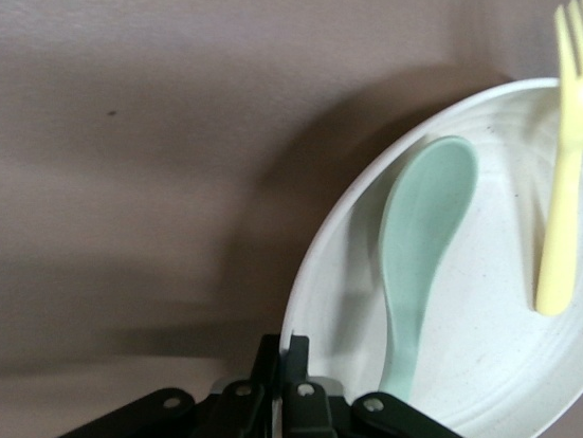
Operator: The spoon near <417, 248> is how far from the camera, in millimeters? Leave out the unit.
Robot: 167
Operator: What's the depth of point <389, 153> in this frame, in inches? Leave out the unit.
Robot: 5.7
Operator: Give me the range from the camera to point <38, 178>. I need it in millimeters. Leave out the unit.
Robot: 129
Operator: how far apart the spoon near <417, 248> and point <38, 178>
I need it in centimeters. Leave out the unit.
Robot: 13.7
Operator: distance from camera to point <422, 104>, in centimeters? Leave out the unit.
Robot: 16.3
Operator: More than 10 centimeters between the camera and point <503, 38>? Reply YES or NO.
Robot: YES
